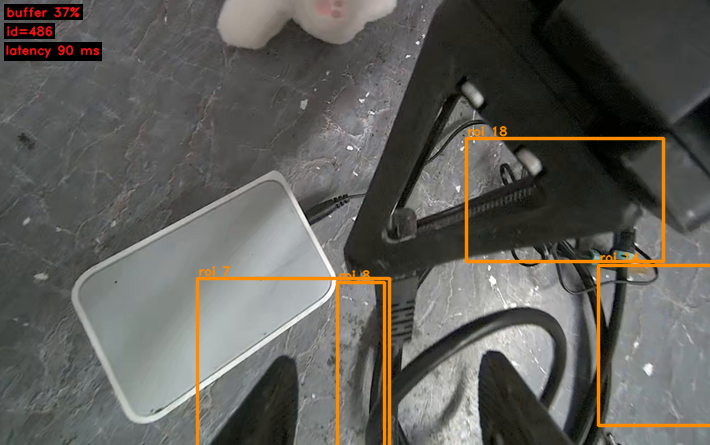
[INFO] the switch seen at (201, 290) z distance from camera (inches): 7.5
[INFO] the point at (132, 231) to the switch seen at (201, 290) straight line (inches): 2.1
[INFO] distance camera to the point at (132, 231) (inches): 8.2
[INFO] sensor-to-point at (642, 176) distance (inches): 2.6
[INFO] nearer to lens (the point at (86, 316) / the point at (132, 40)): point at (86, 316)
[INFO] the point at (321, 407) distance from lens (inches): 8.6
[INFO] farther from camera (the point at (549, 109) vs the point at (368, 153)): point at (368, 153)
